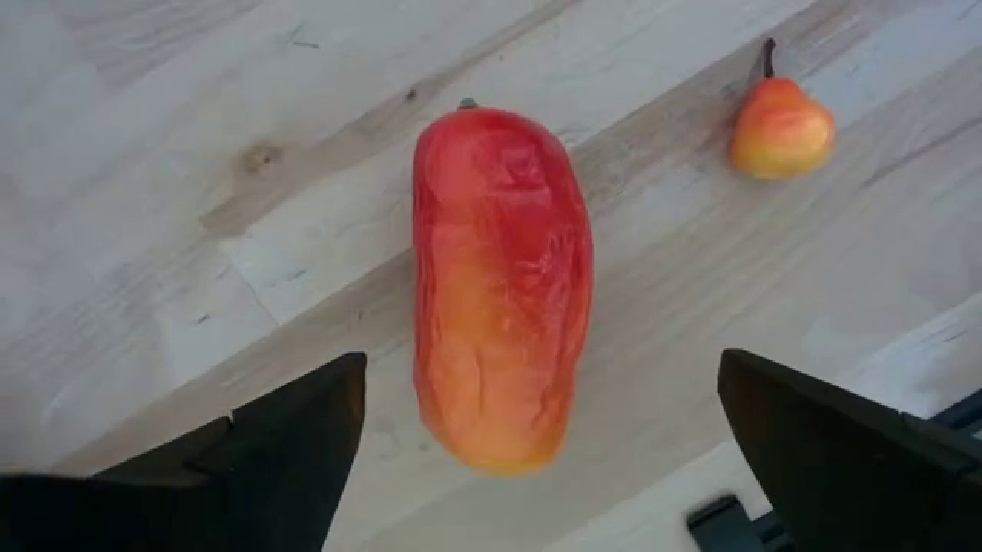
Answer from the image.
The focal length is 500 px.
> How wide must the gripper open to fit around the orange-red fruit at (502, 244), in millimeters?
~52 mm.
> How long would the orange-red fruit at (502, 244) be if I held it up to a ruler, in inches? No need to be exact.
~4 in.
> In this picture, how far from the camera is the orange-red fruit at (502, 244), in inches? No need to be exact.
~5 in.
